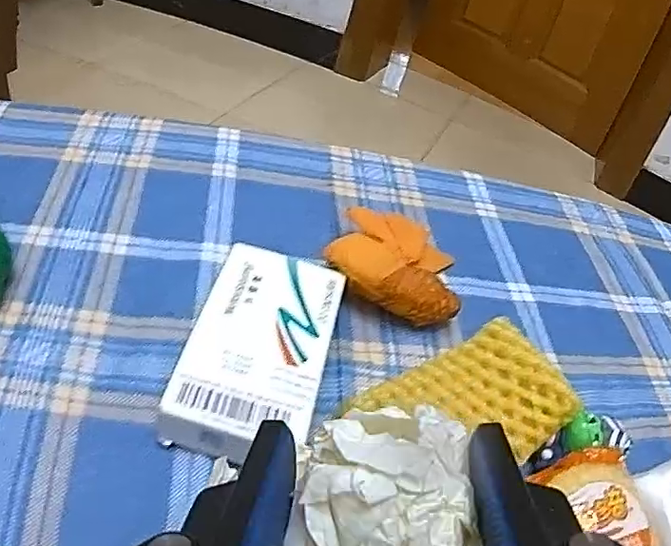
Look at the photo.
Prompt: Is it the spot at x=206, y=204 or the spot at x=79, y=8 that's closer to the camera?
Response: spot at x=206, y=204

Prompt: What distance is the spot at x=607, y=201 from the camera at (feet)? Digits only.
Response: 5.2

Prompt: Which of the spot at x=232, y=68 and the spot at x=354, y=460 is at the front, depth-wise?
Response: spot at x=354, y=460

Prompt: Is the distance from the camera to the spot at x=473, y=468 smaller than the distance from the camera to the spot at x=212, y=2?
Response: Yes.

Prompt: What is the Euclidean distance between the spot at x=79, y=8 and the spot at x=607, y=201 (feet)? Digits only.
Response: 6.3

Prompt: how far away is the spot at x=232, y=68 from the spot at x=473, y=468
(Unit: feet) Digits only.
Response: 5.7

